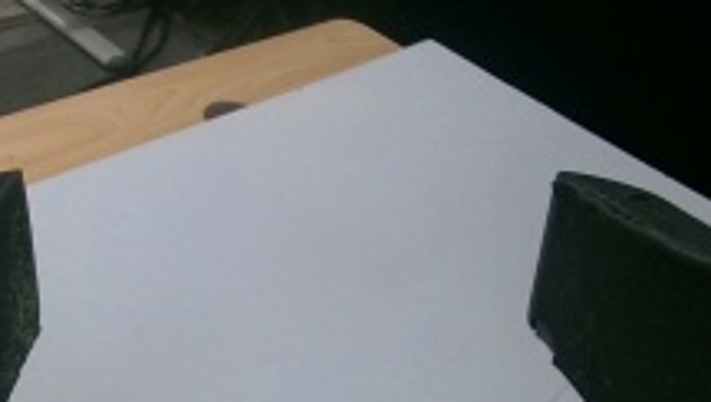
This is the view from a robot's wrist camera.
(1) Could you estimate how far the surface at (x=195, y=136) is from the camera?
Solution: Its depth is about 20.2 inches.
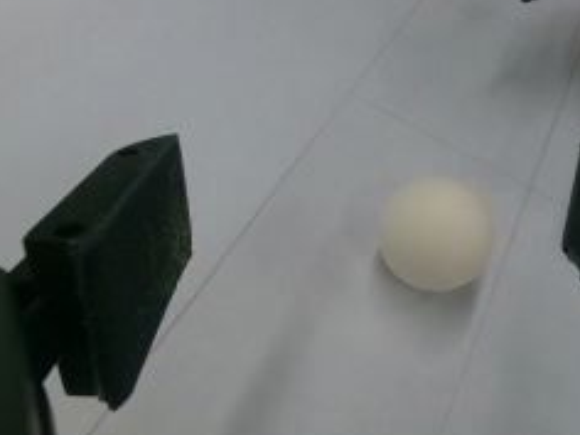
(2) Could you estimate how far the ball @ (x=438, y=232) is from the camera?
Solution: Its depth is about 6.5 inches.
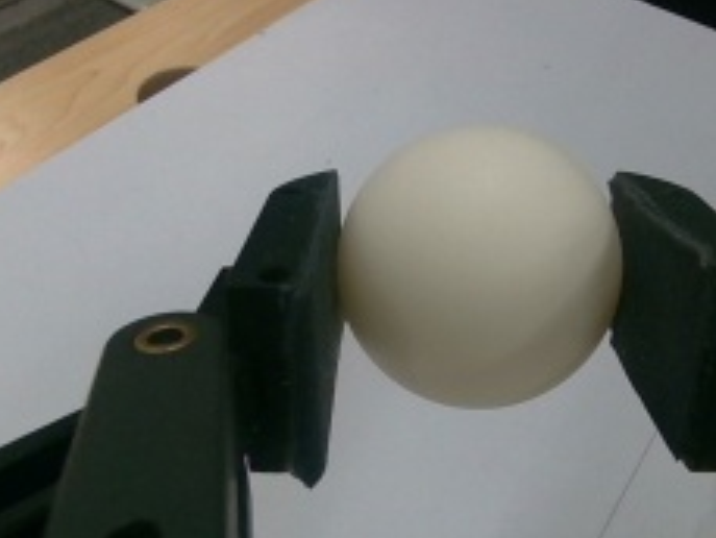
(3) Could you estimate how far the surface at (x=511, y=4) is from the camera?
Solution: Its depth is about 17.6 inches.
